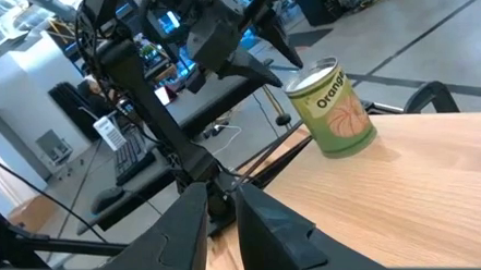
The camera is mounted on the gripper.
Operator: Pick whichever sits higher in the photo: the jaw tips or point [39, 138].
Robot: point [39, 138]
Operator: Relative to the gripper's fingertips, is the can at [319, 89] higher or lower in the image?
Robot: higher
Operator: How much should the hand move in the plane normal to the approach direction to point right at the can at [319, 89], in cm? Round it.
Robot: right: 14 centimeters, then down: 4 centimeters
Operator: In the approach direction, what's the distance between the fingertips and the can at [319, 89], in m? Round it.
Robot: approximately 0.30 meters
